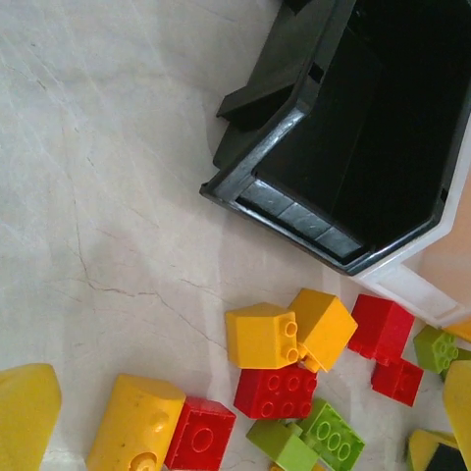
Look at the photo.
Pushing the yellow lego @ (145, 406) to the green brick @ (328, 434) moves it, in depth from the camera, farther
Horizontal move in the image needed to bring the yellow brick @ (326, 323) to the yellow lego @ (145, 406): left.
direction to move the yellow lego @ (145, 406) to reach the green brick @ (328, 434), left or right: right
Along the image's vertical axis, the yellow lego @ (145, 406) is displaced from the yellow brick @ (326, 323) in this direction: down.
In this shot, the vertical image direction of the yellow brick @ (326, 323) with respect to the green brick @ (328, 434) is up.
